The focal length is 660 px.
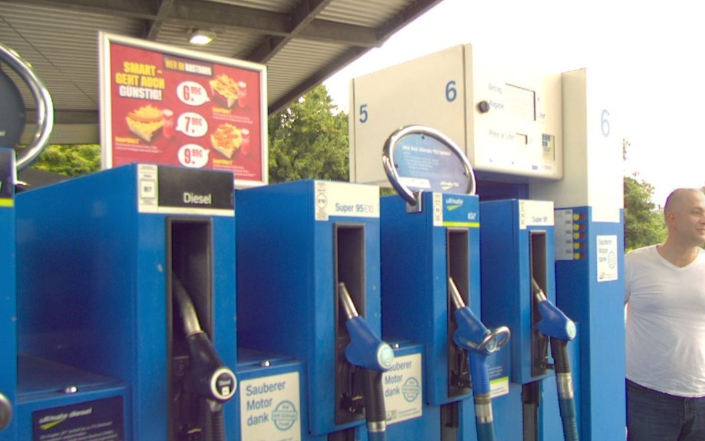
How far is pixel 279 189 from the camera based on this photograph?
1725 mm

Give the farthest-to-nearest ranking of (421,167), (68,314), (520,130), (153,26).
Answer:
(68,314)
(520,130)
(421,167)
(153,26)

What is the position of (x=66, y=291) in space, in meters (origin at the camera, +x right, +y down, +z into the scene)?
(-1.02, 0.24, 2.29)

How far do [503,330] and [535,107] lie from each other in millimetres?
12657

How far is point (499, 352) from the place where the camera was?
10.9 m

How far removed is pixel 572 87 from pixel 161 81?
57.2 inches

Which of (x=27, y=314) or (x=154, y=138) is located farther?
(x=27, y=314)

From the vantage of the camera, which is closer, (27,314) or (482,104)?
(482,104)

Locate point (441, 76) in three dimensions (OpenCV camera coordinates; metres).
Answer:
(0.26, -0.40, 1.98)

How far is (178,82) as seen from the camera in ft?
4.65

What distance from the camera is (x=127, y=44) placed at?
1.50 metres

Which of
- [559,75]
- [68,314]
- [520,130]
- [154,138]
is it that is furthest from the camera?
[68,314]

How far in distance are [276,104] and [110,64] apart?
0.40m

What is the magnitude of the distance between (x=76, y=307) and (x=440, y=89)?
1.47 metres

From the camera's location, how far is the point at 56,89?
3.53 feet

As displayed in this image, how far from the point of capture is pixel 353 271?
1849 mm

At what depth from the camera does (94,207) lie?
82.3ft

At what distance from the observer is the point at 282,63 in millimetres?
1578

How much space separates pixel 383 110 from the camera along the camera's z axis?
86.0 inches

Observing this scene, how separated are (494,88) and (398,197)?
39 centimetres

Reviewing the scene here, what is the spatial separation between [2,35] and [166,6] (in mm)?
516

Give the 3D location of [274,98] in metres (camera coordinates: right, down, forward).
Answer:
(-0.20, -0.30, 1.71)

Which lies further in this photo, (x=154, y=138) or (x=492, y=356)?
(x=492, y=356)
